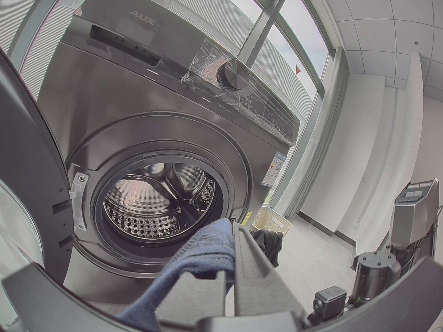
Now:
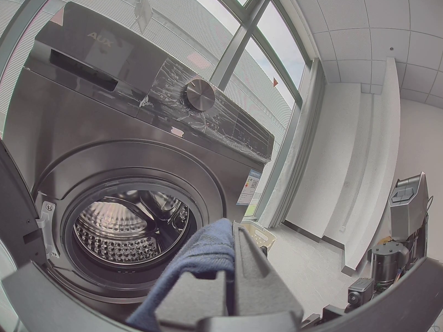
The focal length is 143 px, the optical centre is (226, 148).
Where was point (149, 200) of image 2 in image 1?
[174, 179]
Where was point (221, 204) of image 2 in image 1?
[247, 182]
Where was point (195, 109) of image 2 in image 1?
[231, 87]
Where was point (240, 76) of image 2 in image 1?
[261, 64]
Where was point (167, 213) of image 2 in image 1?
[189, 193]
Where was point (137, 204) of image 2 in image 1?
[162, 183]
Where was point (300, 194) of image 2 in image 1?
[317, 186]
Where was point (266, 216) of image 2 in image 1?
[282, 205]
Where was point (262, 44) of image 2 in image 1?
[285, 31]
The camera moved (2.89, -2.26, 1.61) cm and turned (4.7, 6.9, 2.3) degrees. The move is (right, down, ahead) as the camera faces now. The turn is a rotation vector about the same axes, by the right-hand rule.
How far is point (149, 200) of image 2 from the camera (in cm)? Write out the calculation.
Match in image 1: (174, 179)
Lens distortion: too large to triangulate
Depth ≈ 50.5 cm
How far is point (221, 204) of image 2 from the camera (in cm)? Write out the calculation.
Match in image 1: (247, 182)
Lens distortion: small
Corrected for the turn = (247, 182) rotated by (-4.7, -6.9, -2.3) degrees = (232, 194)
Disparity in x = 232 − 221 = 11 px
Pixels from centre = 232 − 226 = 6 px
Depth = (focal length × move right − pixels from centre × move ahead) / disparity = (143 × 2.89 − 6 × 1.61) / 11 = (413.27 − 9.66) / 11 = 403.61 / 11 = 36.7 cm
